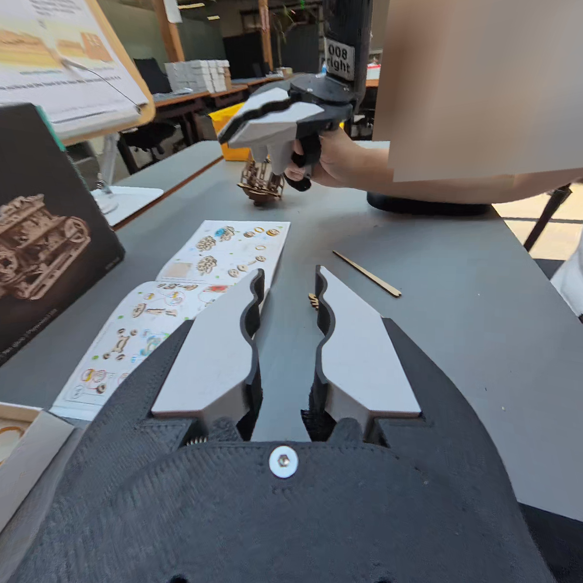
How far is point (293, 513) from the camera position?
0.143 feet

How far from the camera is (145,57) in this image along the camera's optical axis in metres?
4.345

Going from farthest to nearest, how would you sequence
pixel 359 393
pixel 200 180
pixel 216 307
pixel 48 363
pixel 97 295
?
pixel 200 180 > pixel 97 295 > pixel 48 363 > pixel 216 307 > pixel 359 393

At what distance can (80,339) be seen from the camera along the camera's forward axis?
0.237m

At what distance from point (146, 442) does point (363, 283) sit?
0.822 ft

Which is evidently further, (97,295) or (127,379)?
(97,295)

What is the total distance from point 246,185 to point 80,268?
262 mm

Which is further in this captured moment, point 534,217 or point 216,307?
point 534,217

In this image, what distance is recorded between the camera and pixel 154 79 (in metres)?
3.010

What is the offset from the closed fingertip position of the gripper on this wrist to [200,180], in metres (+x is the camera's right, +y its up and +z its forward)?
(-0.203, 0.234, 0.394)

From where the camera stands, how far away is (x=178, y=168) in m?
0.619

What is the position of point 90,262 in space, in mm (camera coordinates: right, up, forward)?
(-235, 34, 286)

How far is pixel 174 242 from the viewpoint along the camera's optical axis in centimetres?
36.0

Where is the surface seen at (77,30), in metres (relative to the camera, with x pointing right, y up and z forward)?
(-0.305, 0.373, 0.349)

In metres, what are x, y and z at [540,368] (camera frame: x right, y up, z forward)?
(0.196, -0.060, 0.192)

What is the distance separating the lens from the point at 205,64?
2.607m

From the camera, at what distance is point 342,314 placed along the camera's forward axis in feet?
0.316

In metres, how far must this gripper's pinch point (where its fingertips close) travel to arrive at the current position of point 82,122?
0.386

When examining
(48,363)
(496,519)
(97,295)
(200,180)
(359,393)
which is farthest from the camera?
(200,180)

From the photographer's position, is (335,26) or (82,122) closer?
(335,26)

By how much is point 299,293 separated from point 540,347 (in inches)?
8.41

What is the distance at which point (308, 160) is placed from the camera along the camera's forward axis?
274mm

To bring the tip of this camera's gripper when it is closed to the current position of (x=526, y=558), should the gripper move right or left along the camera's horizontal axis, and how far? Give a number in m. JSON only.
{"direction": "right", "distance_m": 0.040}

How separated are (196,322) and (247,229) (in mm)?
305

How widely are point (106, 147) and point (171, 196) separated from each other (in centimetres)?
12.2

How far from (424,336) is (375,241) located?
0.518ft

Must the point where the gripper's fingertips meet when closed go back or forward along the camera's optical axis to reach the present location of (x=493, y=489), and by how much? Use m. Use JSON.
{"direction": "back", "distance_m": 0.103}
